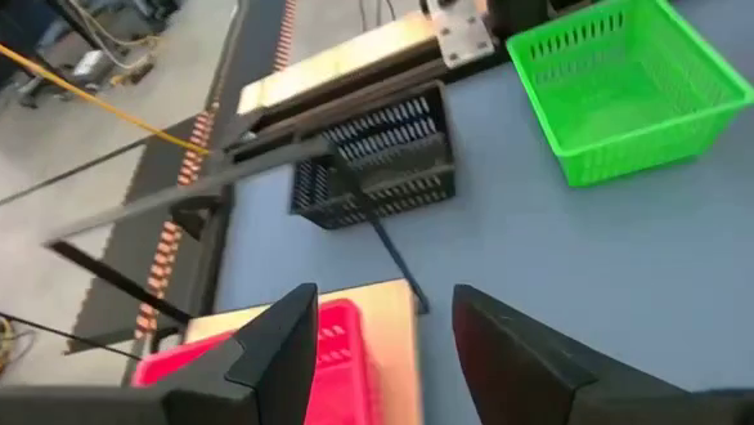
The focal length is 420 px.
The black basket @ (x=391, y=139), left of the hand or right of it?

Right

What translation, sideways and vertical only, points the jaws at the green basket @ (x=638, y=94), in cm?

23.4 centimetres right / 4.9 centimetres up

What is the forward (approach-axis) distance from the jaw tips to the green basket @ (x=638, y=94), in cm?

26.8 centimetres

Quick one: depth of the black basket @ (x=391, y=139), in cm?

42.9 centimetres

